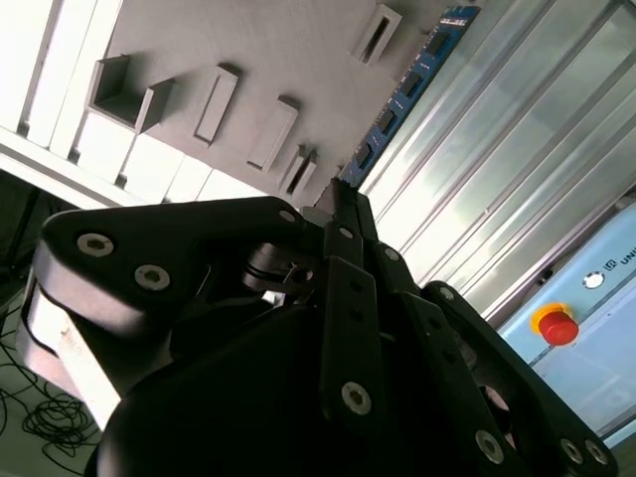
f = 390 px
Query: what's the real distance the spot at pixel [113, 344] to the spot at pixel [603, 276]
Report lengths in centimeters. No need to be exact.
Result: 38 centimeters
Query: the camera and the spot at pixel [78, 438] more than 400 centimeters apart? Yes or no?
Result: no
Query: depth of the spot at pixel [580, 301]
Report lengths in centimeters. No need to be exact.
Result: 34 centimeters
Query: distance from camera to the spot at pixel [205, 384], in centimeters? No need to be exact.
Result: 6 centimeters
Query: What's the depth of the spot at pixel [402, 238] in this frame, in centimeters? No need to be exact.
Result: 35 centimeters
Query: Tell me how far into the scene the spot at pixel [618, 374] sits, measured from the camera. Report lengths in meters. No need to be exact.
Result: 0.39 meters
